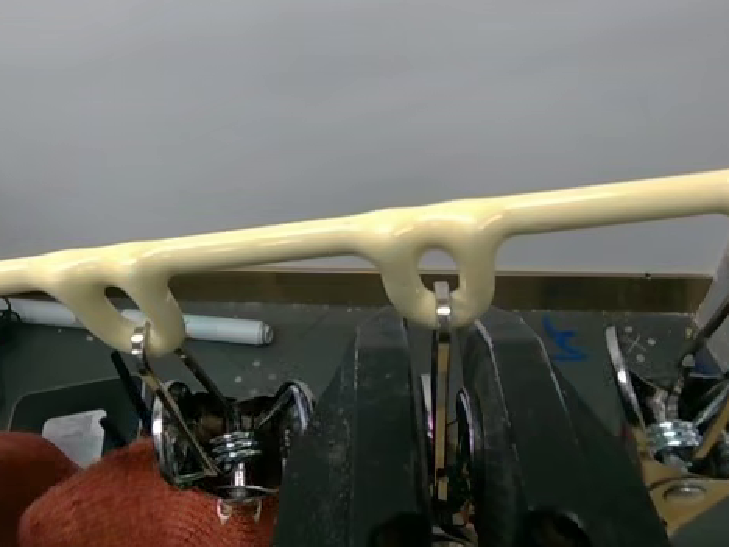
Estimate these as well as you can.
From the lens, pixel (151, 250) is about 3.4 in away.
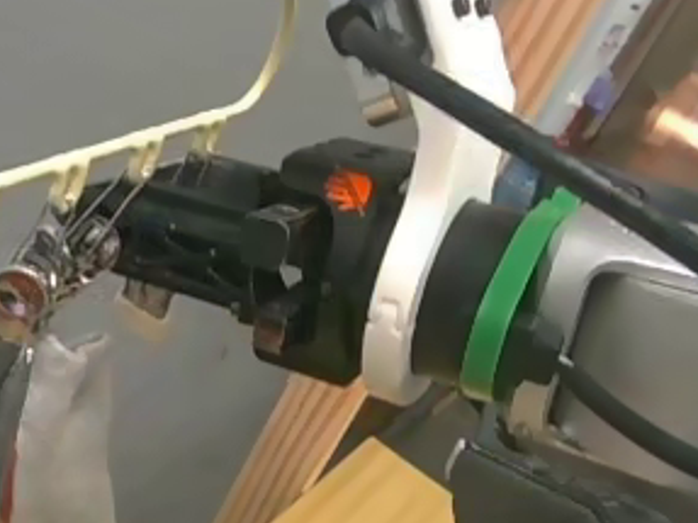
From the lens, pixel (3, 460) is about 3.1 in away.
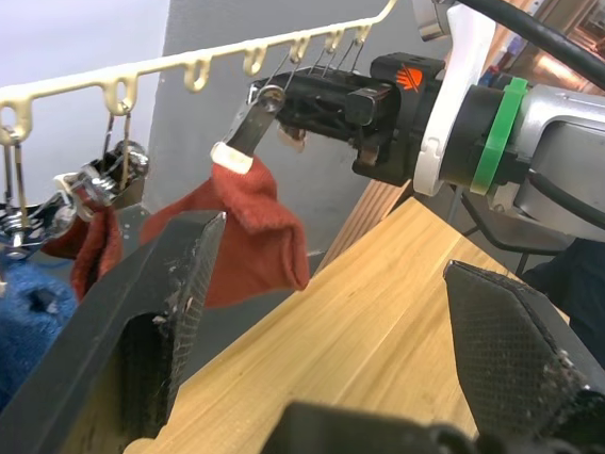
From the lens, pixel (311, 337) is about 16.0 in away.
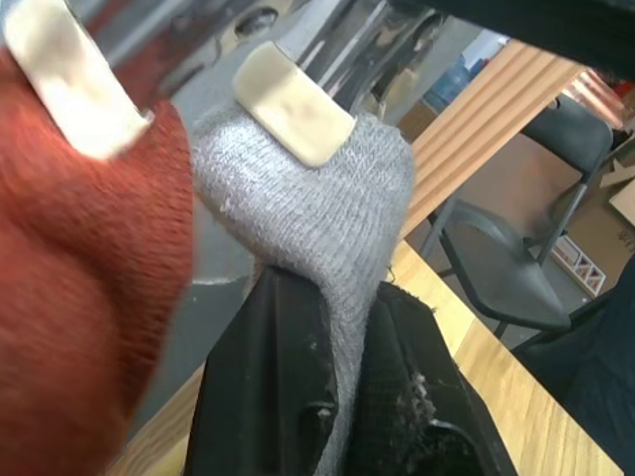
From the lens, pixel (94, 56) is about 2.5 in away.
